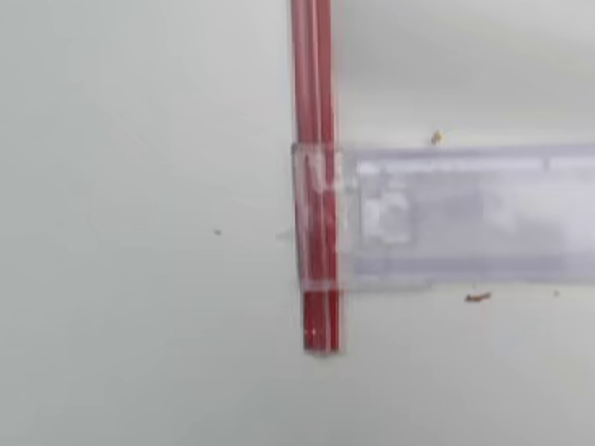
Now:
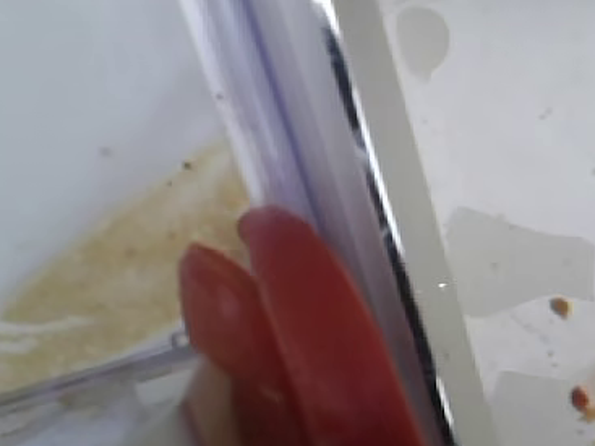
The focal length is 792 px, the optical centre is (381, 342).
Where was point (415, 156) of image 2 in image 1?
out of view
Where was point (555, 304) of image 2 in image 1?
out of view
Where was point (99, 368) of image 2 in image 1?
out of view
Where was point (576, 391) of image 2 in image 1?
out of view
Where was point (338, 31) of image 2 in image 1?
out of view
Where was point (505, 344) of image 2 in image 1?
out of view
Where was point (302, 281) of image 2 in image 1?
out of view
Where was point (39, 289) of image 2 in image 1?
out of view
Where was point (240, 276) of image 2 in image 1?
out of view
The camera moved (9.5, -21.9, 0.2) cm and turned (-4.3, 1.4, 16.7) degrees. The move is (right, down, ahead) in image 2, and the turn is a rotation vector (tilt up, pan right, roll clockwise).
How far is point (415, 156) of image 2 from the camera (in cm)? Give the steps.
Same point in image 1: out of view, so can't triangulate
Estimated depth ≈ 14.8 cm
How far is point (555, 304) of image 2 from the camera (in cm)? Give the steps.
Same point in image 1: out of view, so can't triangulate
Estimated depth ≈ 15.8 cm
